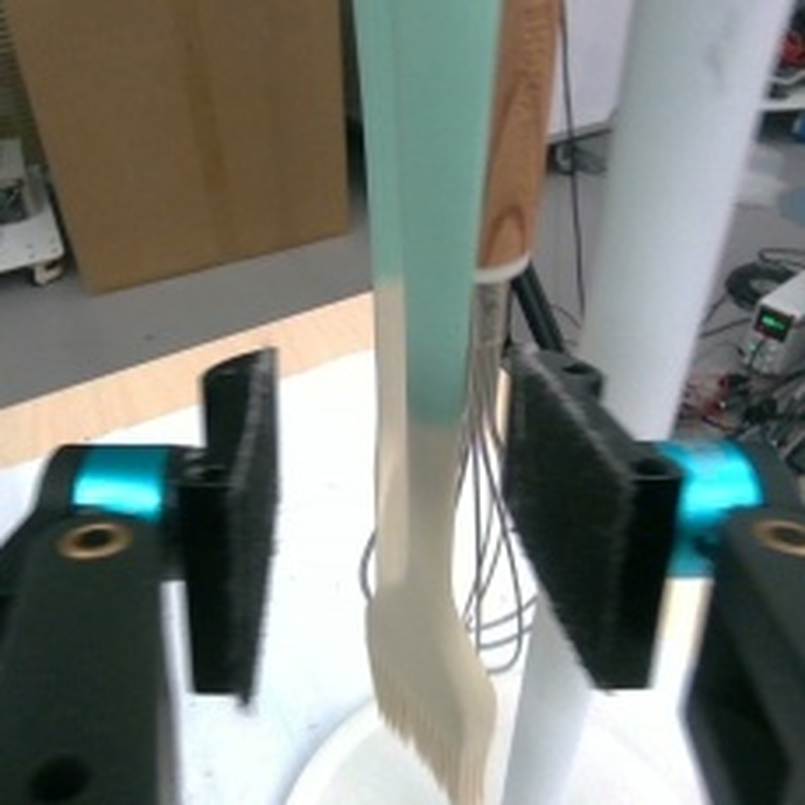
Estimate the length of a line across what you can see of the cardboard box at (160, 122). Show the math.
Real size ≈ 72.2 cm
Edge pixels: (41, 128), (341, 113)
Size in the image = sqrt((341 - 41)^2 + (128 - 113)^2) = 300 px
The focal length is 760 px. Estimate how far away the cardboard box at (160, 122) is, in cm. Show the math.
Depth = focal length * real size / size in the image = 760 * 72.2 / 300 = 182.9 cm
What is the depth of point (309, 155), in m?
1.954
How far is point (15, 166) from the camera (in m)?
2.144
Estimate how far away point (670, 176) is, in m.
0.107
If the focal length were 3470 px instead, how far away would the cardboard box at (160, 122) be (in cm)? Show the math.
Depth = focal length * real size / size in the image = 3470 * 72.2 / 300 = 835.1 cm
